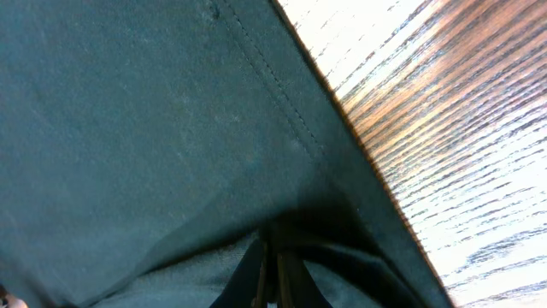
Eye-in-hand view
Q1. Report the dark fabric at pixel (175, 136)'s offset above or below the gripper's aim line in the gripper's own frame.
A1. You need 2.1 cm up.

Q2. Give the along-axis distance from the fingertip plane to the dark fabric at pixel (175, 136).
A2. Still 5.7 cm.

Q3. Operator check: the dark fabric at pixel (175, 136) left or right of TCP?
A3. left

